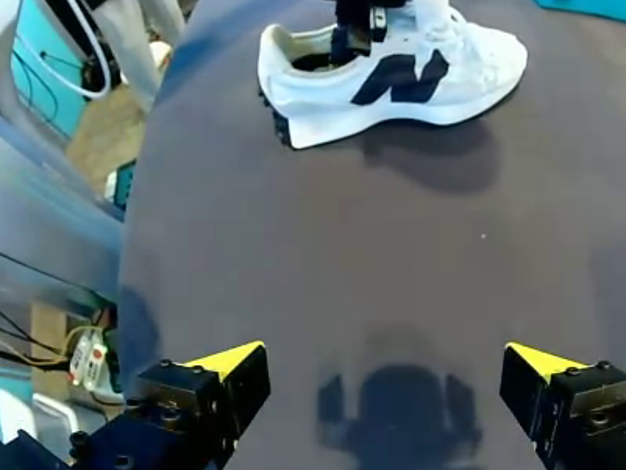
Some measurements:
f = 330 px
the spot at x=520, y=46 depth estimate = 26.5 centimetres.
the spot at x=384, y=88 depth estimate = 27.5 centimetres.
the spot at x=214, y=219 depth estimate = 33.8 centimetres.
the spot at x=248, y=358 depth estimate = 9.2 centimetres.
the spot at x=256, y=294 depth estimate = 29.9 centimetres.
the spot at x=317, y=233 depth estimate = 30.3 centimetres.
